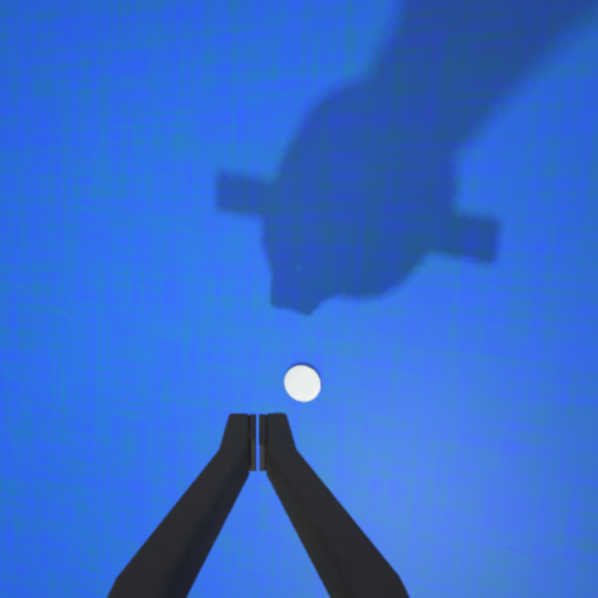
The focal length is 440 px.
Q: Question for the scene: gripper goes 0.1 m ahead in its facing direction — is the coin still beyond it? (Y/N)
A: N
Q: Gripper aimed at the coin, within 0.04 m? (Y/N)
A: Y
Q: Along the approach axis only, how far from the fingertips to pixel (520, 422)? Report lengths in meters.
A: approx. 0.029 m
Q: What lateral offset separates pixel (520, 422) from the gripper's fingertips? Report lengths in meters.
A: 0.115 m right
